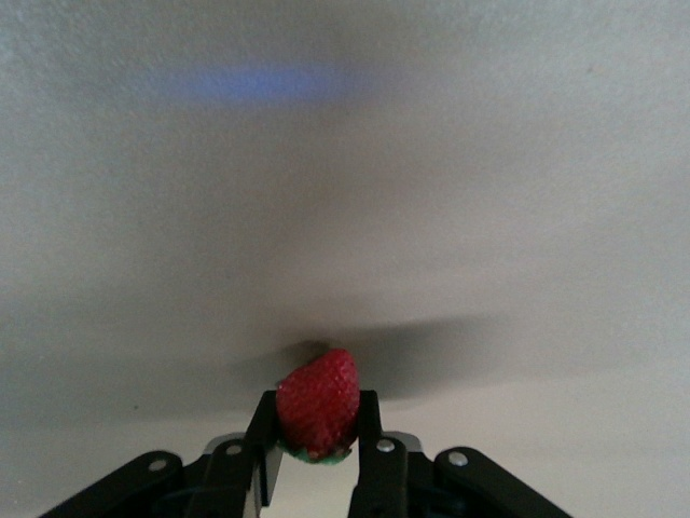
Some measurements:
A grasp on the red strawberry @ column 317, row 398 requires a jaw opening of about 2.7 cm.
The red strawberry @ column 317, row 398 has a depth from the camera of 13.1 cm.
